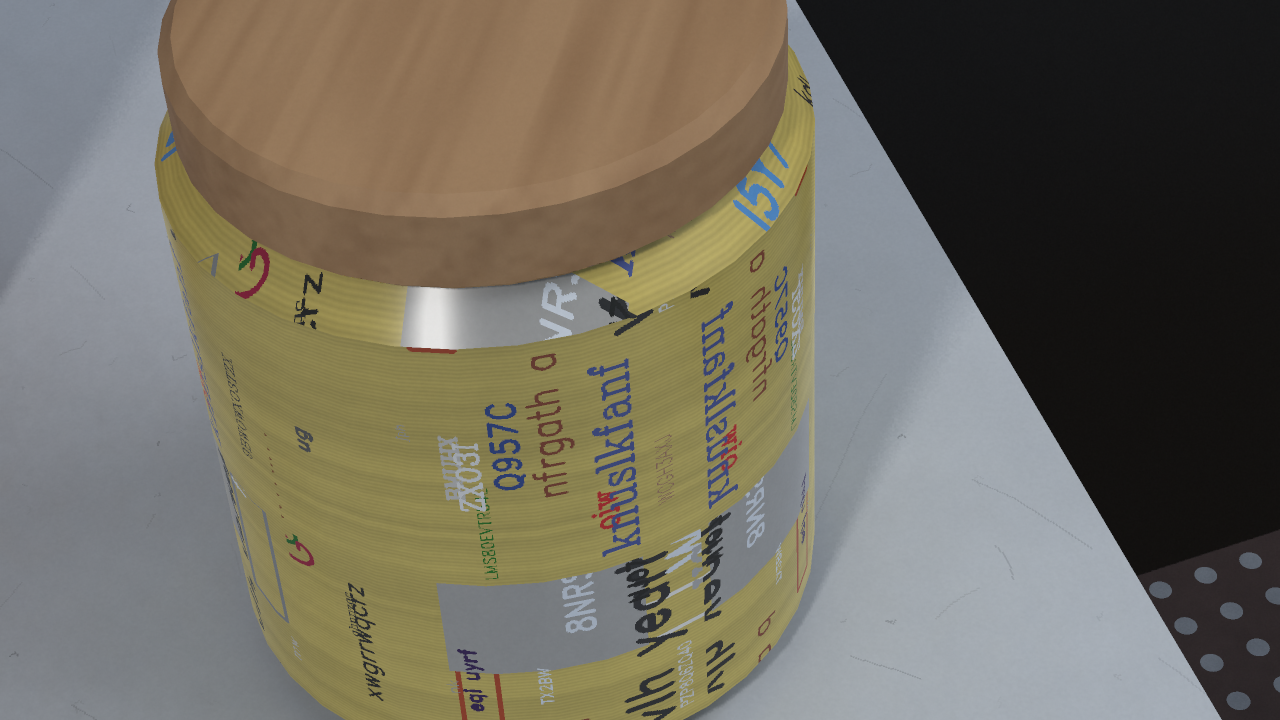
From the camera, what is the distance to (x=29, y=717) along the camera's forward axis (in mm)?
383

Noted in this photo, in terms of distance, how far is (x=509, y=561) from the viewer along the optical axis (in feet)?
1.10

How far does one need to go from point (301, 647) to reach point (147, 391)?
0.273 feet

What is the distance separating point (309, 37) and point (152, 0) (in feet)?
0.68

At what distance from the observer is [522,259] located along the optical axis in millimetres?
305

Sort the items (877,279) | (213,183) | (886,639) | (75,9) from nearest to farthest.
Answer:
(213,183) < (886,639) < (877,279) < (75,9)

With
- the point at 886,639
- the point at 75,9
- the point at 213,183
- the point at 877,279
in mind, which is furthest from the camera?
the point at 75,9

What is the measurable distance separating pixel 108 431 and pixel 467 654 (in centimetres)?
10.6

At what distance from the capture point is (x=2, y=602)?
40.1cm

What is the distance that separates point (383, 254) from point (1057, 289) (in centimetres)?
92.9

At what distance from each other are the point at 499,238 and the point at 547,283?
1.1 centimetres

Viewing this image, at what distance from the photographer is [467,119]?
31.0cm

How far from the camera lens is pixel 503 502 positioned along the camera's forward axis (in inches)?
12.93

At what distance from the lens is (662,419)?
0.33 meters

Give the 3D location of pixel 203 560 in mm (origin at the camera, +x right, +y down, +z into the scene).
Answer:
(-70, 32, 405)

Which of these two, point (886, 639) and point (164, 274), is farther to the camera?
point (164, 274)

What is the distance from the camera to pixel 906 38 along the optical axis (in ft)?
3.51

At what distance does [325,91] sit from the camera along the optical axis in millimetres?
315

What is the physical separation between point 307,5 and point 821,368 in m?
0.14

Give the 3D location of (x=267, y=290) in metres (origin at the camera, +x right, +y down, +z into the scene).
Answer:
(-0.047, -0.009, 0.317)

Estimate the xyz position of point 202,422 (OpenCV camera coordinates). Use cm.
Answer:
(-7.4, 1.1, 42.8)

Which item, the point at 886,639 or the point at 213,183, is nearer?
the point at 213,183

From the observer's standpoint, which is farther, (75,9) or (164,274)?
(75,9)
